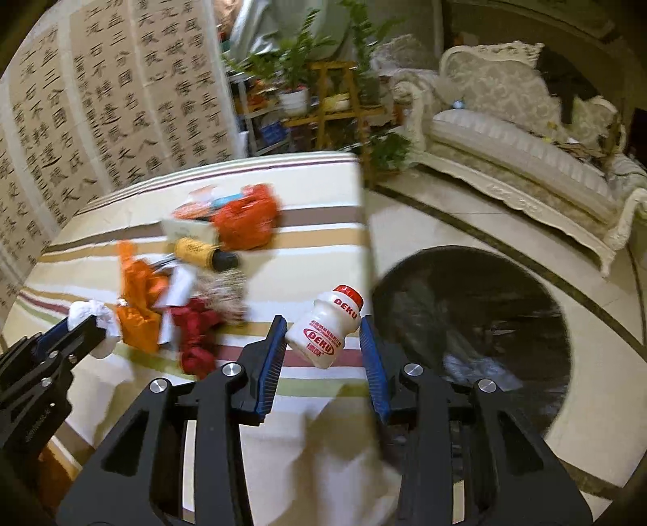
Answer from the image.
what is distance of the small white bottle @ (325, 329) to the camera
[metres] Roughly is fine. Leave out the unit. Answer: 0.10
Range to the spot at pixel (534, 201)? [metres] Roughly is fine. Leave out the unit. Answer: 1.01
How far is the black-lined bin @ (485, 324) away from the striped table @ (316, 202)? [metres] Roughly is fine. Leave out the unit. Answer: 0.31
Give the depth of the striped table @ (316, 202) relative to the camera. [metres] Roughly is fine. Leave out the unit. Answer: 0.28
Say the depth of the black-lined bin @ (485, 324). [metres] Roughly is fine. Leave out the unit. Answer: 0.32
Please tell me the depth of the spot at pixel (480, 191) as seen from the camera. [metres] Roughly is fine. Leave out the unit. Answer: 1.36
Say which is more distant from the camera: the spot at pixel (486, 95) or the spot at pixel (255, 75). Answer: spot at pixel (486, 95)
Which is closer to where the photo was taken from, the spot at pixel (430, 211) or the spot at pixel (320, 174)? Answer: spot at pixel (320, 174)
